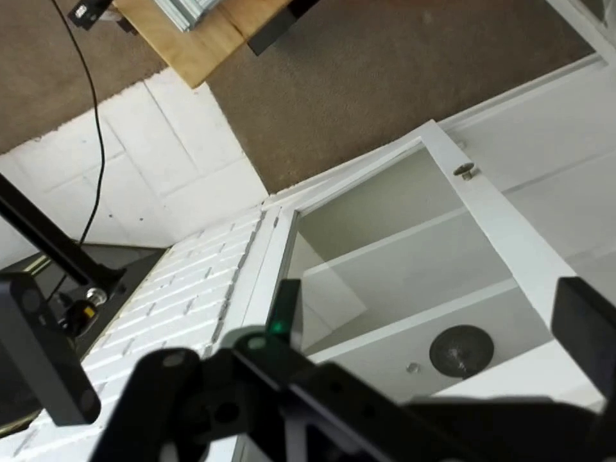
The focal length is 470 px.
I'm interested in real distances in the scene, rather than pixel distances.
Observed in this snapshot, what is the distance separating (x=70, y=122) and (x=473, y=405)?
1.572m

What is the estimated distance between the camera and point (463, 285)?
969 millimetres

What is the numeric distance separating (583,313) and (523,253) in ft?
1.472

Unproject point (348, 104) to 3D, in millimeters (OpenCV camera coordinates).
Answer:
(119, -366, 1360)

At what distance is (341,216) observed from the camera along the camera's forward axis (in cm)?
137.4

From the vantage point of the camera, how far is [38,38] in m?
1.348

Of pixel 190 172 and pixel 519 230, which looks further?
pixel 190 172

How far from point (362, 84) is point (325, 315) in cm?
68.5

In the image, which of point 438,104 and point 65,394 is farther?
point 438,104

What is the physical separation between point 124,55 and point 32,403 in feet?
2.993

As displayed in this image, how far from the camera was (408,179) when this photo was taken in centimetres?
131.5

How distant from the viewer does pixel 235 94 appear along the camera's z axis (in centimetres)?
136.6

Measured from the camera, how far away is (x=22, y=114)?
144.2 cm

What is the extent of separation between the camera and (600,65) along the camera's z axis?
1207mm

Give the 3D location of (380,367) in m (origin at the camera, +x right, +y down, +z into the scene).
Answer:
(0.109, 0.203, 0.692)

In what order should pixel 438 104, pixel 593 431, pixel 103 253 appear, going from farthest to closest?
1. pixel 103 253
2. pixel 438 104
3. pixel 593 431

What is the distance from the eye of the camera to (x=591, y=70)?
1.175m

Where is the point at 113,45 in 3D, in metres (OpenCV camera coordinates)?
(-0.529, -0.508, 1.335)

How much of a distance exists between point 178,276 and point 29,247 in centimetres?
70.8

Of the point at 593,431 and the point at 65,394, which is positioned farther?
the point at 65,394

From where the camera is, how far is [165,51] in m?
0.624

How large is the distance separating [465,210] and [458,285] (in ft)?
0.556

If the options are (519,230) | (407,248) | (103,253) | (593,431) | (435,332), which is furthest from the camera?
(103,253)
